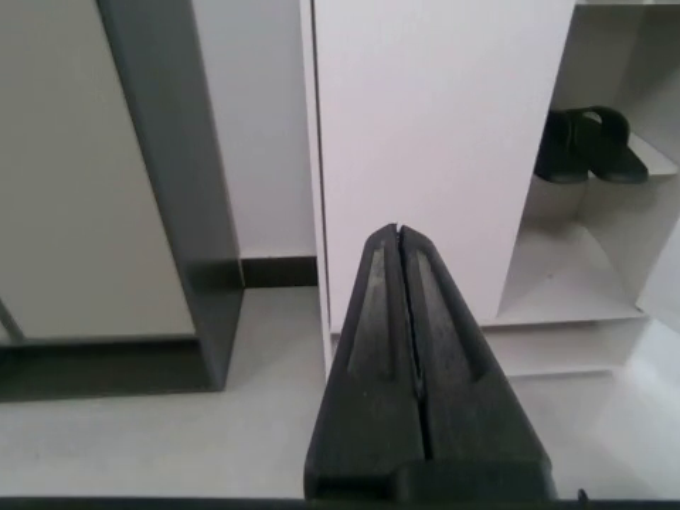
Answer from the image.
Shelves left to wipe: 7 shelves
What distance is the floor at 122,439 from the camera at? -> Around 708 mm.
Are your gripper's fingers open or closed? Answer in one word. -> Closed
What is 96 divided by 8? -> It's 12.
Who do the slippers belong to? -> I can't tell from the photo.
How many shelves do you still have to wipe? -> I still have 7 shelves to wipe.
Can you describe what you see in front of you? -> My dark gripper fingers point towards a white cabinet standing on a pale floor. On the right, some dark footwear rests on one of the cabinet's shelves, and on the left there is a light panel with a dark grey side. A strip of pale wall with a dark skirting board shows between them.
